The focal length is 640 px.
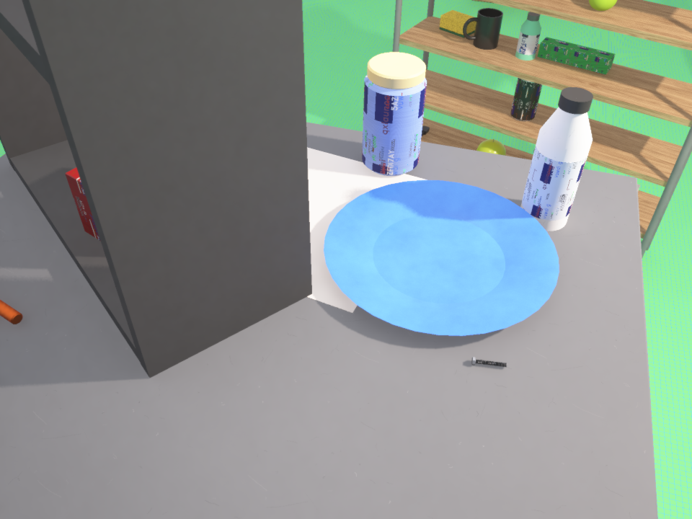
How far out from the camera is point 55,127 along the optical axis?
0.764 m

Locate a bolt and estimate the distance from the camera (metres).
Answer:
[487,362], 0.550 metres

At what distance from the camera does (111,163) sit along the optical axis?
0.406 m

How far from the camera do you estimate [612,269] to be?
64.7 cm

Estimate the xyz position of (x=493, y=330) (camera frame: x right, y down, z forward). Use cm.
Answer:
(13.0, 6.3, 56.2)

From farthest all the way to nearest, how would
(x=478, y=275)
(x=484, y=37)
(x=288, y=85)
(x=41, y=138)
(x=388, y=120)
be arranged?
(x=484, y=37)
(x=41, y=138)
(x=388, y=120)
(x=478, y=275)
(x=288, y=85)

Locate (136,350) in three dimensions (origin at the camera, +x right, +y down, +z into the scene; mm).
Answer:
(-177, 77, 536)

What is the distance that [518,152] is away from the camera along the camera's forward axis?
1921 mm

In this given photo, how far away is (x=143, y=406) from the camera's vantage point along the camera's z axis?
0.518 meters

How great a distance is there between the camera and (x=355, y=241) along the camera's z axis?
2.160 feet

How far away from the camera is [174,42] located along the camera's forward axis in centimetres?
38.8

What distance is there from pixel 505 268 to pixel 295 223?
22.9 centimetres

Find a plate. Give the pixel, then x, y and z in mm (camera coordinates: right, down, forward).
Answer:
(441,257), at (98, -2, 651)

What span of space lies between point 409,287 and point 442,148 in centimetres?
26.3

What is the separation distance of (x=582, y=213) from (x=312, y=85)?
80.48 inches

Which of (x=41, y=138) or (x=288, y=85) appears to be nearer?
(x=288, y=85)

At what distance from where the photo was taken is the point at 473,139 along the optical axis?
1973mm

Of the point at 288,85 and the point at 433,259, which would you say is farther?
the point at 433,259

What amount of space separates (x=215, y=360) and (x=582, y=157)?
405 millimetres
